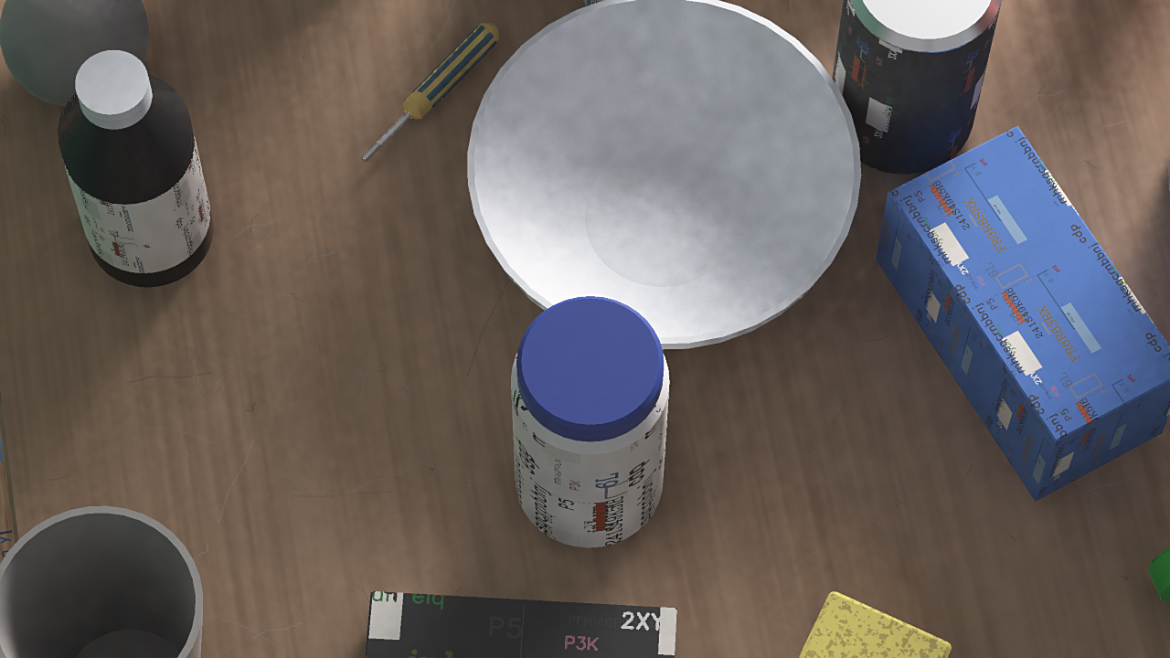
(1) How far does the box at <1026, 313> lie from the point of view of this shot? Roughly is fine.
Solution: Its depth is about 5 feet.
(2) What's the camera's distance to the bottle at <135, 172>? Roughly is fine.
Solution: Its depth is about 5 feet.
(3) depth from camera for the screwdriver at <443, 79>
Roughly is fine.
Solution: Somewhere near 5 feet.
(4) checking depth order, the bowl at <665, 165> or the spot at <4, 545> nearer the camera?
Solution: the bowl at <665, 165>
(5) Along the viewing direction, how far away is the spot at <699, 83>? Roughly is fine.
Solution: It's roughly 5 feet from the lens.
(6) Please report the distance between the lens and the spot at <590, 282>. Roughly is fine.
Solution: It's roughly 5 feet from the lens.
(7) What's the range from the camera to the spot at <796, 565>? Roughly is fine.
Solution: Around 5 feet.
